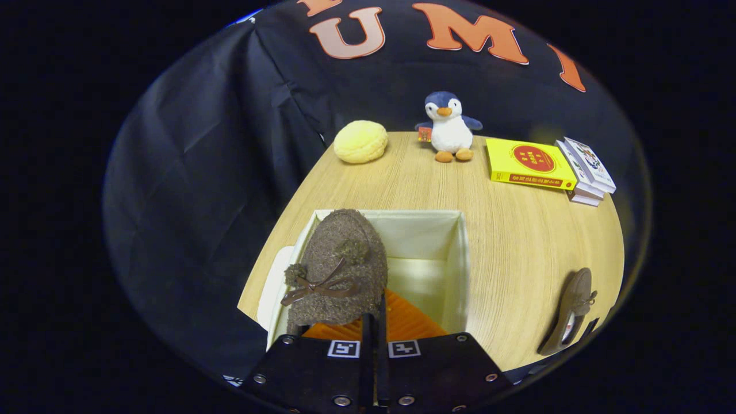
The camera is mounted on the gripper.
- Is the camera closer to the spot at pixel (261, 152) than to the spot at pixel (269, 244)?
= no
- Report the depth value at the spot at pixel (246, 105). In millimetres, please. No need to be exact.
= 568
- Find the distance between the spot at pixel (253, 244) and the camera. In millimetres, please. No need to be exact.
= 756
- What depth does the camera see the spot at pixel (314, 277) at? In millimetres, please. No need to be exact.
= 117
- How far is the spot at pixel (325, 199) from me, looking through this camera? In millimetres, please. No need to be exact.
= 503
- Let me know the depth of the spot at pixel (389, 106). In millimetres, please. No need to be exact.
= 658
